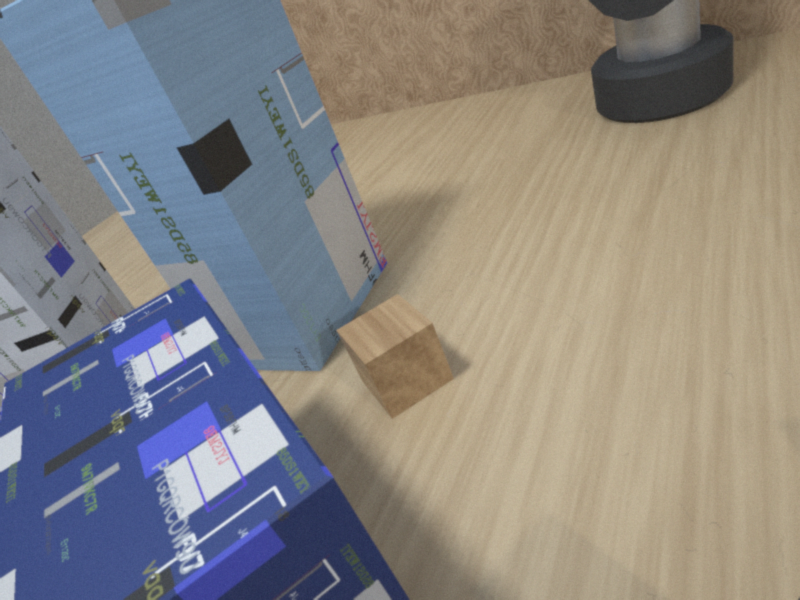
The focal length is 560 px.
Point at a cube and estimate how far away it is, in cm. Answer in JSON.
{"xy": [396, 354], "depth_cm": 21.3}
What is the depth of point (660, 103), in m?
0.35
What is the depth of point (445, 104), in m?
0.55
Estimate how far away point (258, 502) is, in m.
0.10
